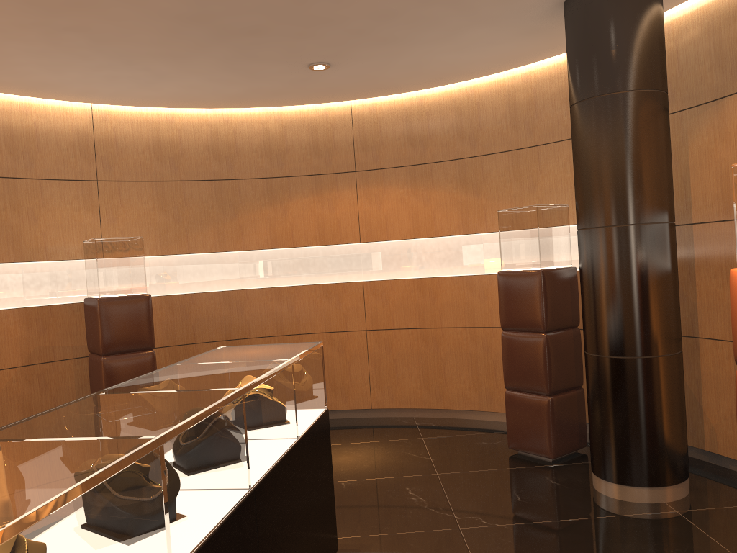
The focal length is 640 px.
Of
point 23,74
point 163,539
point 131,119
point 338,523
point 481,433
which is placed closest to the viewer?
point 163,539

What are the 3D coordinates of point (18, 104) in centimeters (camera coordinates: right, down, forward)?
(-312, -153, 569)

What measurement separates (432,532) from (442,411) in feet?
9.00

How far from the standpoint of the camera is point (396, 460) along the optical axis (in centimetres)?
526

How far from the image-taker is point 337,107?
667cm

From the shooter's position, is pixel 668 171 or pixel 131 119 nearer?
pixel 668 171

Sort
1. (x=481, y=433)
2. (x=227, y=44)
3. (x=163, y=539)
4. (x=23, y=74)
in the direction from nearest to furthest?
(x=163, y=539), (x=227, y=44), (x=23, y=74), (x=481, y=433)

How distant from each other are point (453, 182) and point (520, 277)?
164cm

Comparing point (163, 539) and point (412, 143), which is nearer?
point (163, 539)

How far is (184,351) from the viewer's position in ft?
21.3

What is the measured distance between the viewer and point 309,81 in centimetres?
575

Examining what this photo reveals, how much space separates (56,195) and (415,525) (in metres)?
4.37

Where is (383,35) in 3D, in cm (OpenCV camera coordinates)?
(11, -178, 472)

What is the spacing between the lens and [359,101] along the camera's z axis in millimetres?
6625

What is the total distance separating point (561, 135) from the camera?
18.4 feet

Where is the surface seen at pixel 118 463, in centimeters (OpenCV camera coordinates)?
(-58, 43, 148)

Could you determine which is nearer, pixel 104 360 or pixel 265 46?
pixel 265 46

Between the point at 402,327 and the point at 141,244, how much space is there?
268 cm

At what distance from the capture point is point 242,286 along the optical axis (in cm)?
668

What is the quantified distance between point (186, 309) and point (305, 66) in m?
2.74

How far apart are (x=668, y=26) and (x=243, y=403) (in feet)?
14.0

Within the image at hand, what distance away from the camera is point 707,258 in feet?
14.9

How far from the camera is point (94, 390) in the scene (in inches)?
216
